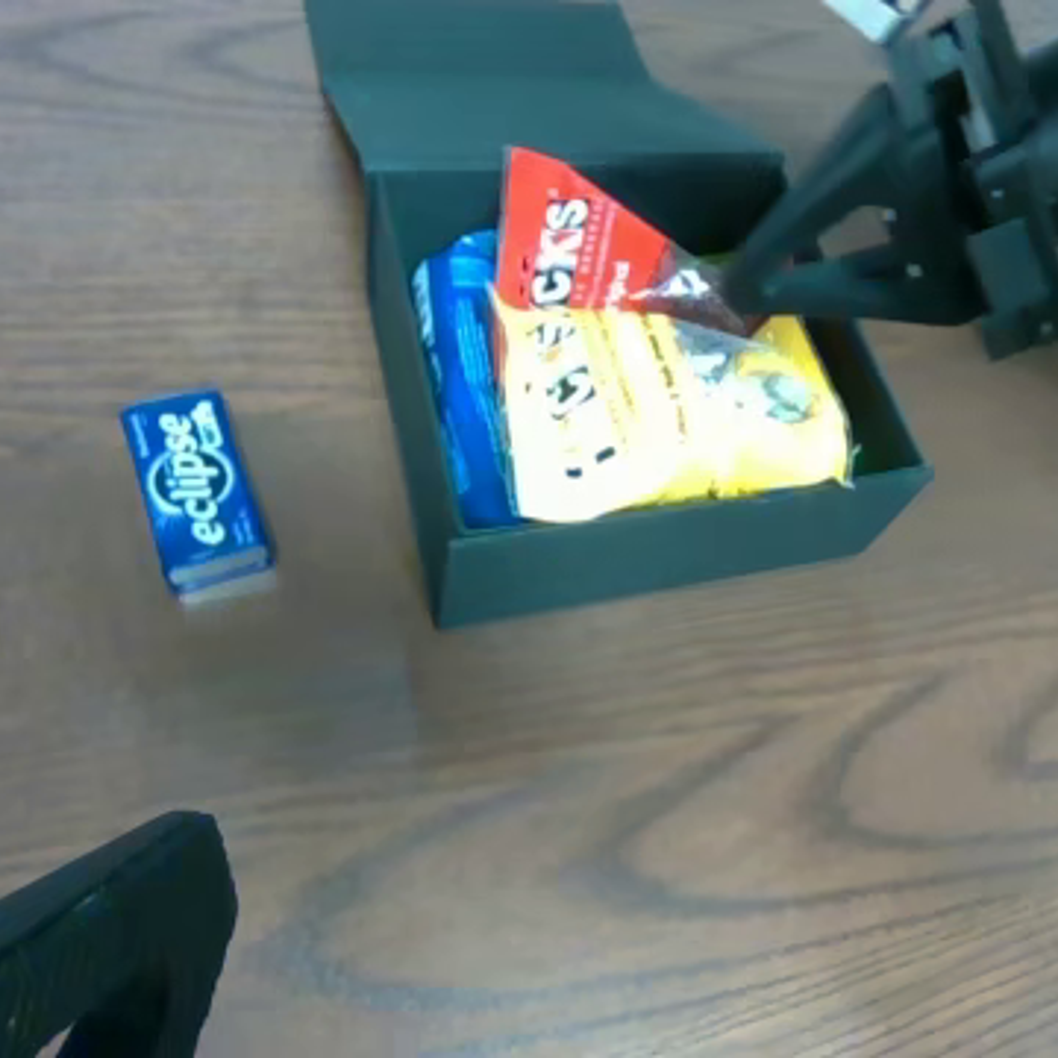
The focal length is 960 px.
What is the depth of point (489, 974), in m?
0.336
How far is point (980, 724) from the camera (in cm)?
43.4
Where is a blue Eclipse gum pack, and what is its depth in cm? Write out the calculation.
Position in the image: (177, 427)
Opposite edges: (166, 398), (228, 591)
Size in the image = √((228 − 166)² + (591 − 398)²) = 203 px
Real size ≈ 8.3 cm
Distance from the camera = focal length × real size ÷ size in the image = 960 × 8.3 ÷ 203 = 39.3 cm
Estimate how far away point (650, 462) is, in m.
0.366
